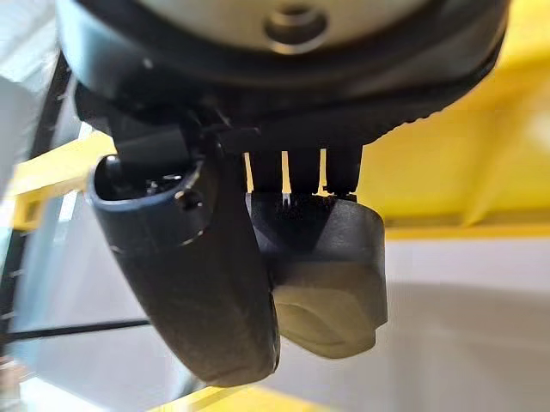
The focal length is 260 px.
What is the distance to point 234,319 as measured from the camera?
6.6cm

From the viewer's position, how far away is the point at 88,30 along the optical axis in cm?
4.4

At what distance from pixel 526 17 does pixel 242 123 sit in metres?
0.17

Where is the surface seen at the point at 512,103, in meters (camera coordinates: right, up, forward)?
(0.145, 0.068, 0.156)

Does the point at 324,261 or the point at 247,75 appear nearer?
the point at 247,75

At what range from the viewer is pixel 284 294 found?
88mm

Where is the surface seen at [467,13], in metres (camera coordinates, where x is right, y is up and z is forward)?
(0.032, 0.034, 0.043)

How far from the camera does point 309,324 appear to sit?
0.331 feet

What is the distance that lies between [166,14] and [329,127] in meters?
0.04

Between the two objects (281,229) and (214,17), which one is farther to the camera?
(281,229)

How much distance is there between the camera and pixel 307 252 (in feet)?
0.29

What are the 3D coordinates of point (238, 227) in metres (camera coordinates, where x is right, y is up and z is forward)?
(-0.008, -0.003, 0.061)

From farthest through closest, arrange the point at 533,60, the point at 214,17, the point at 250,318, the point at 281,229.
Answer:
the point at 533,60 > the point at 281,229 > the point at 250,318 > the point at 214,17

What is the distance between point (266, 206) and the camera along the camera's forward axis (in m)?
0.11

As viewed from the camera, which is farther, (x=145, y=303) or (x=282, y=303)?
(x=282, y=303)

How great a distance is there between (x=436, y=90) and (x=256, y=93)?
0.123ft

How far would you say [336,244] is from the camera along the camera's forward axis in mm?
91

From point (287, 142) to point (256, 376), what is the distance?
71 mm

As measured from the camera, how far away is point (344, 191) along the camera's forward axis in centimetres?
12.9

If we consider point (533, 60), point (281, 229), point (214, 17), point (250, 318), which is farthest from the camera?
point (533, 60)

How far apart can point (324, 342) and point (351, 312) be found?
24mm

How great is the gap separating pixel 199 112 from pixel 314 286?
63 mm

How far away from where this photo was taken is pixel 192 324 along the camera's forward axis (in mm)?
65
